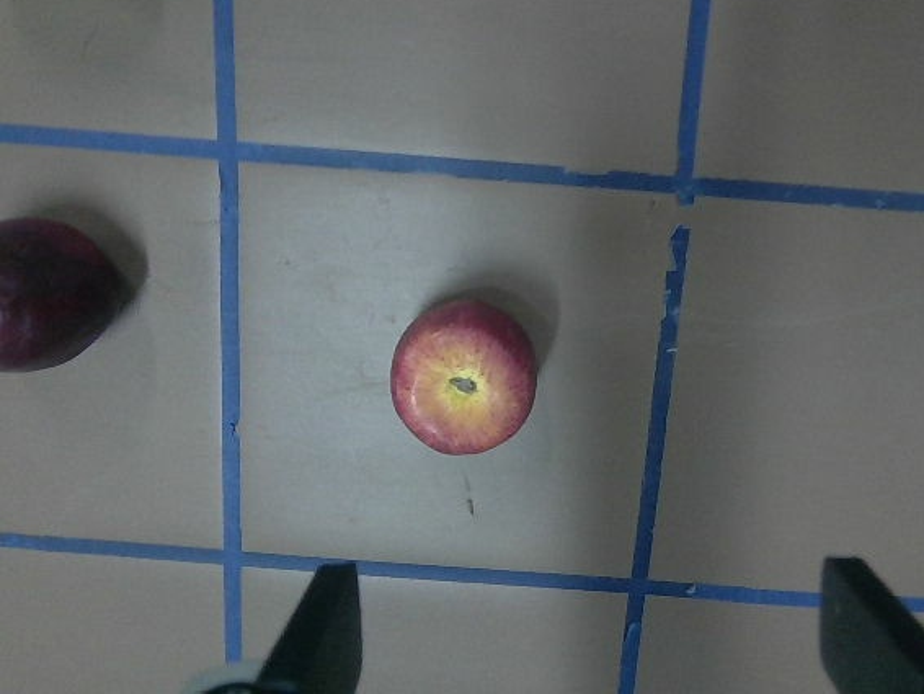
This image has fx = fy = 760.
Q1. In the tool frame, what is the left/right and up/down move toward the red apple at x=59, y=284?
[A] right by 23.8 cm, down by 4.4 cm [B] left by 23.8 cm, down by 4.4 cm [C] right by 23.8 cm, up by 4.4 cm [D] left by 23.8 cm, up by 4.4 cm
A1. D

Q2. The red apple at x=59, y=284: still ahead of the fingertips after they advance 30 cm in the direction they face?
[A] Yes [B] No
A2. B

